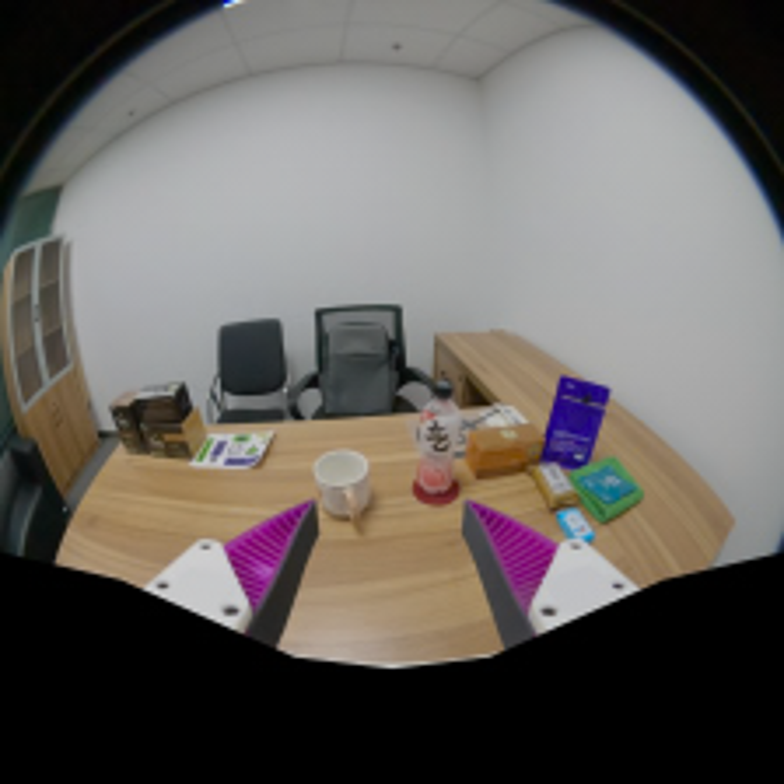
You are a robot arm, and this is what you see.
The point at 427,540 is 0.0 cm above the tabletop.
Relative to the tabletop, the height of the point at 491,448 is 7.6 cm.
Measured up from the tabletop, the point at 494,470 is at 2.1 cm.
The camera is 41.0 cm above the tabletop.
